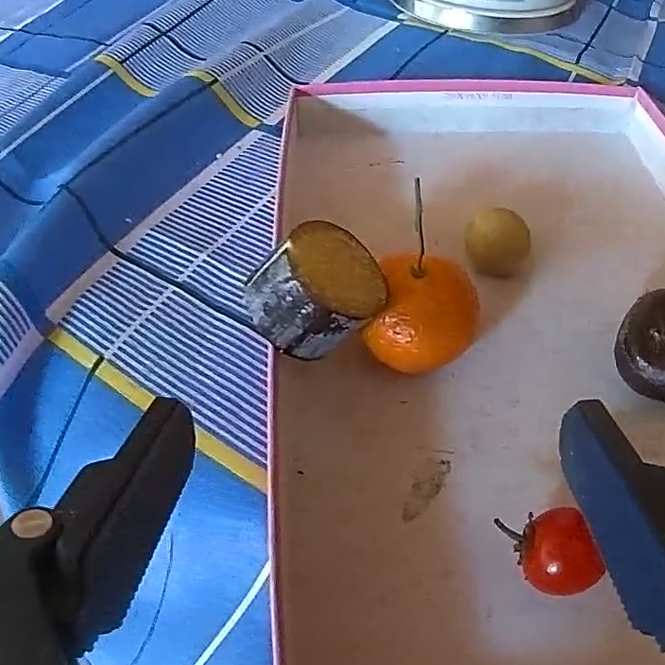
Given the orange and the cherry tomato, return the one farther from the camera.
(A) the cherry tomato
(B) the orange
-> B
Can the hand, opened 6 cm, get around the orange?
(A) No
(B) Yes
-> B
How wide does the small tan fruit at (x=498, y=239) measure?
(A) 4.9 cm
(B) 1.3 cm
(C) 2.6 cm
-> C
